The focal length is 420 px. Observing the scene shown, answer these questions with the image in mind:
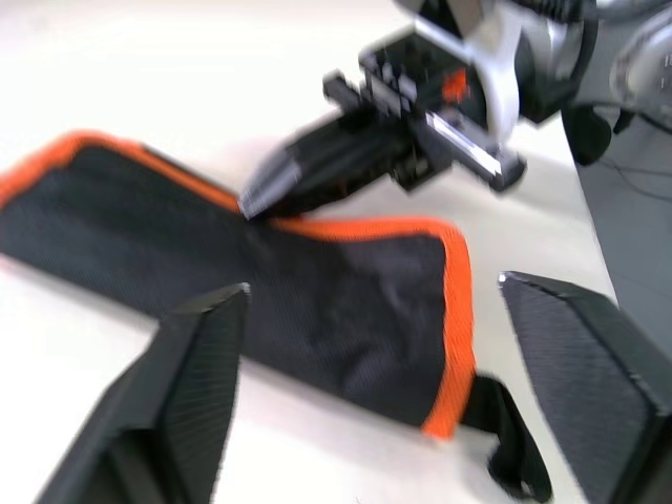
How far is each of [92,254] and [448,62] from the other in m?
0.16

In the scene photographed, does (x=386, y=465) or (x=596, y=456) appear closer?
(x=596, y=456)

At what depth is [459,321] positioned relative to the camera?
157 millimetres

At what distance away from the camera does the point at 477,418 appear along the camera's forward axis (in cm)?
14.8

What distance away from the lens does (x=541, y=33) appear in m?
0.17

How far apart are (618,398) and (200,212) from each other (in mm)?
158

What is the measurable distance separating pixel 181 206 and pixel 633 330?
162mm

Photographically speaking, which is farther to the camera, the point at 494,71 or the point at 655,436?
the point at 494,71

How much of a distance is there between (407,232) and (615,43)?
0.12 metres

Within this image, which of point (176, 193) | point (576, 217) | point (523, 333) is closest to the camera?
point (523, 333)

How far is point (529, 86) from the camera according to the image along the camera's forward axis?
18.4 cm

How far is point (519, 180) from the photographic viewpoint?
0.500ft

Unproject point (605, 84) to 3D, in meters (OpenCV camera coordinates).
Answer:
(0.125, -0.076, 0.188)

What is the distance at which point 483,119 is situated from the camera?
7.20 inches

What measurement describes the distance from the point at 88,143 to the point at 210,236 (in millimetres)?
72

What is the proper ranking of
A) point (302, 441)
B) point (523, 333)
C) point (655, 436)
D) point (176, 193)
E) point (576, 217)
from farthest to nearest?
1. point (576, 217)
2. point (176, 193)
3. point (302, 441)
4. point (523, 333)
5. point (655, 436)

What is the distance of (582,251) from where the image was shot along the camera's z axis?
244mm

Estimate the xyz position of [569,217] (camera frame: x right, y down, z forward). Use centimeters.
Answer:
(15.2, -2.1, 26.6)

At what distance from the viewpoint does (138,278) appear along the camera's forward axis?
0.15 meters

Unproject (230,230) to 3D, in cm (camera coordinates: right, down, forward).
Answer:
(-4.4, -0.8, 17.6)

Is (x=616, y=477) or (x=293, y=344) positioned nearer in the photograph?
(x=616, y=477)

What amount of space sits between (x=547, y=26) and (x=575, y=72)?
0.02 m

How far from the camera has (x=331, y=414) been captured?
0.488 ft
